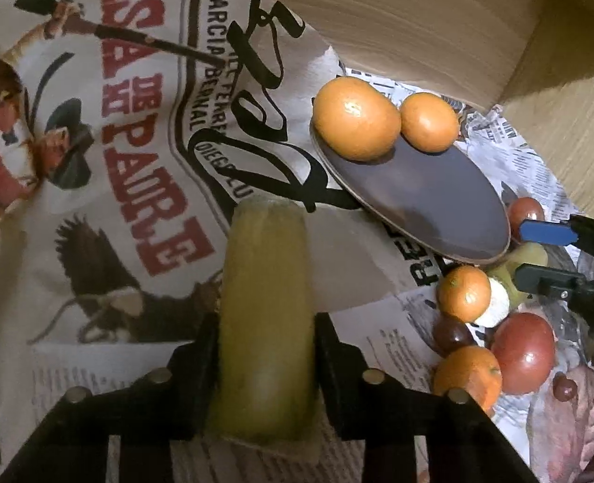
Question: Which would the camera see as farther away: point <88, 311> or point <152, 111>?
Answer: point <152, 111>

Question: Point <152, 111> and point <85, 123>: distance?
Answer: 4.3 cm

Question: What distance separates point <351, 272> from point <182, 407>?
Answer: 11.6 cm

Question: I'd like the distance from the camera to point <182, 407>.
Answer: 6.5 cm

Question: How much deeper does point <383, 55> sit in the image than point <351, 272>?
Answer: 13.9 cm

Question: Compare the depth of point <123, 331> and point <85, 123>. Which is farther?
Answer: point <85, 123>

